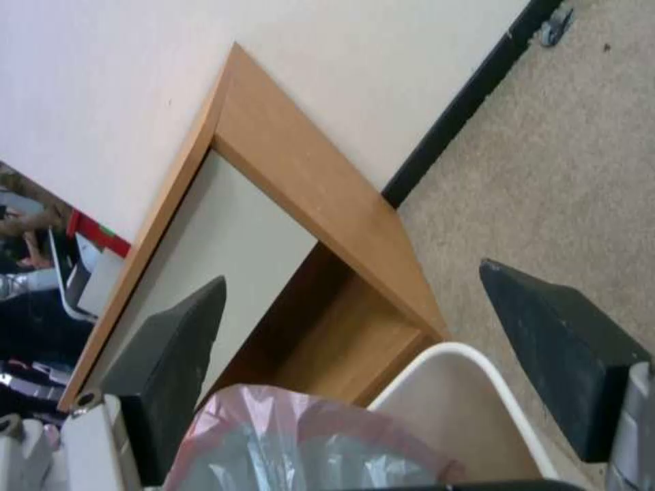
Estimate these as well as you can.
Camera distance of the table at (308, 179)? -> 49.2 centimeters or so.
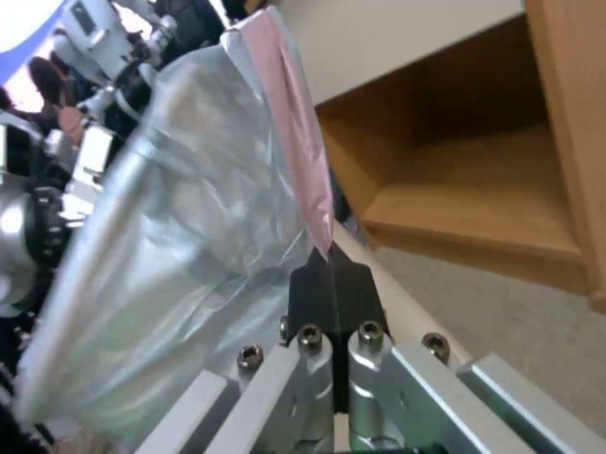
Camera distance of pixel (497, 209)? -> 44.6 centimeters or so.
